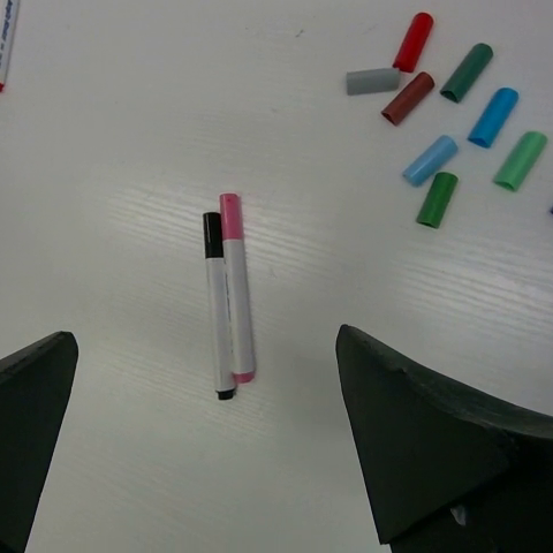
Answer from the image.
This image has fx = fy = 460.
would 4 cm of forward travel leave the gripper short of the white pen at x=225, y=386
yep
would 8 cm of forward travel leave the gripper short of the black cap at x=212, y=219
yep
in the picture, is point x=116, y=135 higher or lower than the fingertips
higher
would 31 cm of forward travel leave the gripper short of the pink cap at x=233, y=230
nope
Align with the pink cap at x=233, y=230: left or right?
right
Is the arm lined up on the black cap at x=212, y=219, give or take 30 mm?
nope
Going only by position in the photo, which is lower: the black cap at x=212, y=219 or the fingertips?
the fingertips
